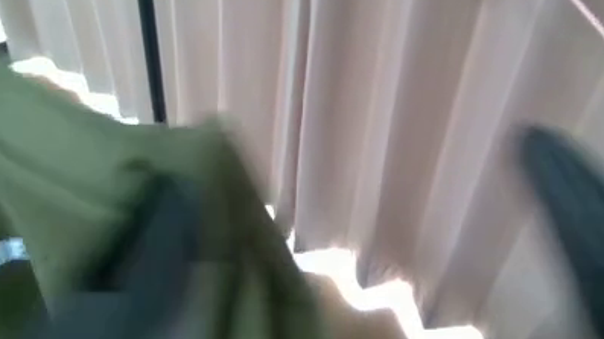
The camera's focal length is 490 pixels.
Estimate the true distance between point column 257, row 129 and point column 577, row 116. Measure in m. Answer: Around 0.623 m.
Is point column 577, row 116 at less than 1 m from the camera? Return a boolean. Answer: True
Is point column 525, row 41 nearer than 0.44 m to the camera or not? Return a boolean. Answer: False
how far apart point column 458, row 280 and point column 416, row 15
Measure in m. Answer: Around 0.554 m.
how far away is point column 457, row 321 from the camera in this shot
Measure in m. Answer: Around 1.046 m.
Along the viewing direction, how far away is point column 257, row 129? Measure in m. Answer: Around 1.069 m.
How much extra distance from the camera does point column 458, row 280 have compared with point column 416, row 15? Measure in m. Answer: Around 0.270 m.
